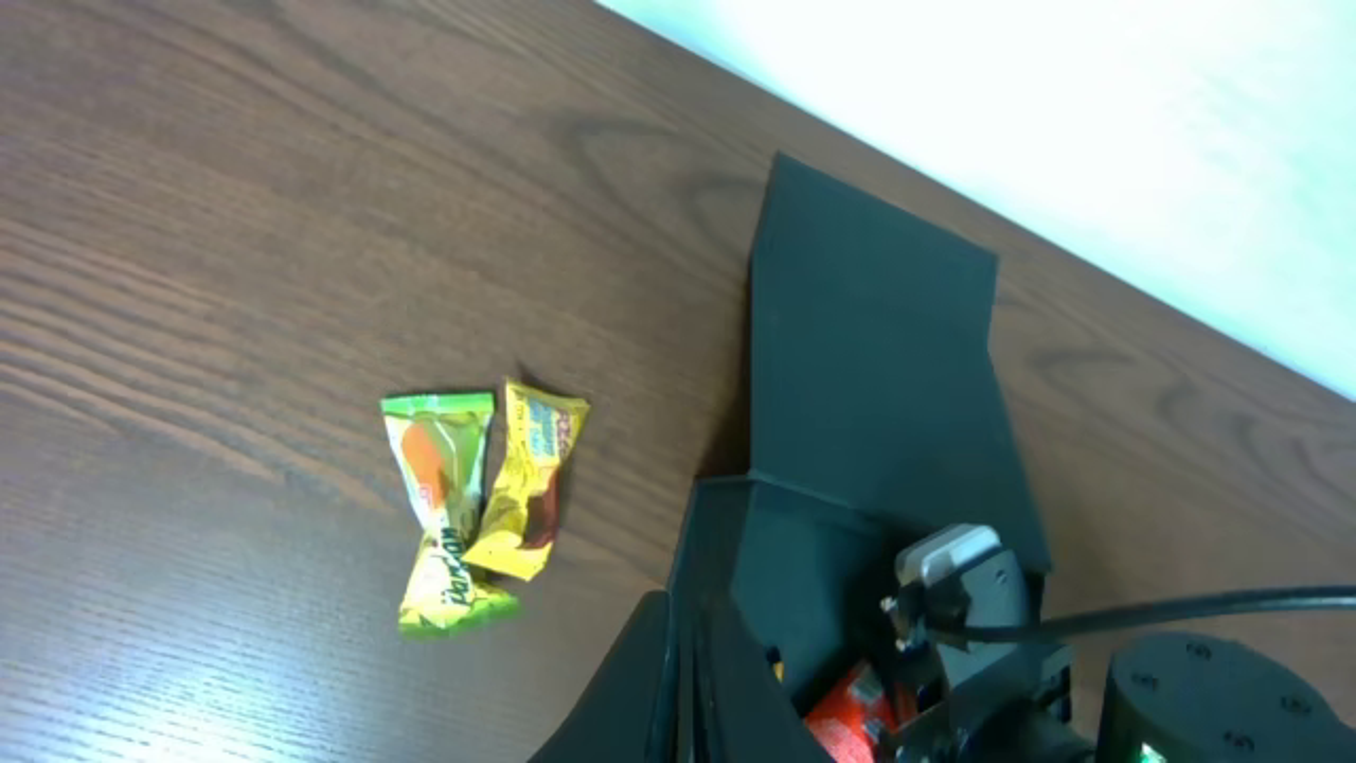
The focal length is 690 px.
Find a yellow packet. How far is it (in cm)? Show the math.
Position in the image: (511, 549)
Edge pixels: (501, 573), (547, 395)
Size in pixels = √((547 - 501)² + (573 - 395)²) = 184 px
Real size ≈ 9.6 cm
Distance from the camera = focal length × real size / size in pixels = 690 × 9.6 / 184 = 36.0 cm
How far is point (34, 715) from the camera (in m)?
0.303
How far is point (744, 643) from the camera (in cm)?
7.6
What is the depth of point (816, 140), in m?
0.499
